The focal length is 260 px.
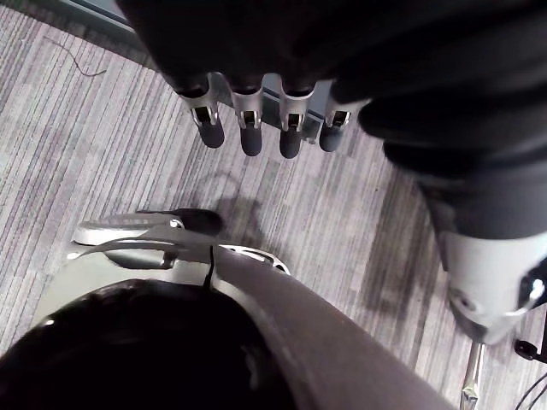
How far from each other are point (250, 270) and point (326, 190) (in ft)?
1.801

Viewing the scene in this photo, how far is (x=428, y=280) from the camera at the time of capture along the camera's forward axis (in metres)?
0.740

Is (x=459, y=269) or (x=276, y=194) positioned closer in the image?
(x=459, y=269)

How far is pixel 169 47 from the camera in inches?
2.92

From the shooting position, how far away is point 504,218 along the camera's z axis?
0.229ft

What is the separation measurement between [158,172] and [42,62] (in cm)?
28.5

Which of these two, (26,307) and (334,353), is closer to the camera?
(334,353)

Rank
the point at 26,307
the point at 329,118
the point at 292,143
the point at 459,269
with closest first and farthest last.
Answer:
1. the point at 459,269
2. the point at 329,118
3. the point at 292,143
4. the point at 26,307

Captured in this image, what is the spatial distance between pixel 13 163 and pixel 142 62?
309 millimetres

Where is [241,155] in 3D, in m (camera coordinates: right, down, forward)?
(-0.091, -0.132, 0.593)

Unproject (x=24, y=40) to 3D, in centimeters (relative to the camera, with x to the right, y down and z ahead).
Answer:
(-48.4, -32.4, 47.6)

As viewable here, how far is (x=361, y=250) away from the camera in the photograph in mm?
676

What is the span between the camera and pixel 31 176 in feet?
1.588

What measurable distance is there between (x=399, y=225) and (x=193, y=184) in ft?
1.781

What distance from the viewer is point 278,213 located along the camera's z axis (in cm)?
61.5

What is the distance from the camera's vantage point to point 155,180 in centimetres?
54.4

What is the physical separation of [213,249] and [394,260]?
0.670 metres

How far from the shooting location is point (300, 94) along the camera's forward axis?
12.5 centimetres

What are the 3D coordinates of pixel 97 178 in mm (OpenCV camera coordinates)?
(-364, -69, 516)

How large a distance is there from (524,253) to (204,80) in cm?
12.5

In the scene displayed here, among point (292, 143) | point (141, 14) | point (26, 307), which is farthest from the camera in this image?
point (26, 307)

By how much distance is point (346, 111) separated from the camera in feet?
0.420

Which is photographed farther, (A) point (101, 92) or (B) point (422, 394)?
(A) point (101, 92)
